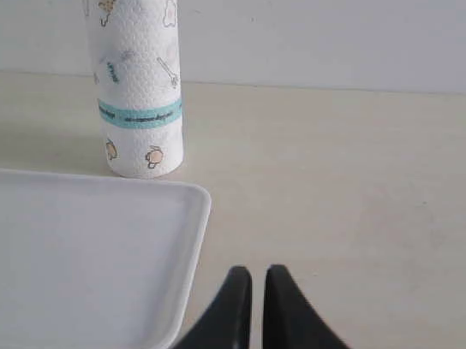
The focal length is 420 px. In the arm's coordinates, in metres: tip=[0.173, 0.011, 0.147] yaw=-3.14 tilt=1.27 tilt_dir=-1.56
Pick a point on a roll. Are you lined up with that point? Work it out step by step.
Roll: pixel (137, 90)
Where the gripper would land, going straight down: below the image
Offset right in the image ≈ -0.115 m
Offset up in the image ≈ 0.288 m
Image right, in the arm's axes = (cos(yaw), sin(yaw)) = (cos(-3.14), sin(-3.14)) = (-1.000, -0.002)
Image up, in the arm's axes = (-sin(yaw), cos(yaw)) = (0.002, -1.000)
Move = offset right × image right + offset up × image up = -0.115 × (-1.000, -0.002) + 0.288 × (0.002, -1.000) = (0.116, -0.288) m
New position = tip + move = (0.173, 0.011) + (0.116, -0.288) = (0.289, -0.277) m
Length of the move = √(0.116² + (-0.288)²) = 0.310 m
Lined up (within 0.02 m)? 0.310 ≥ 0.02, so no
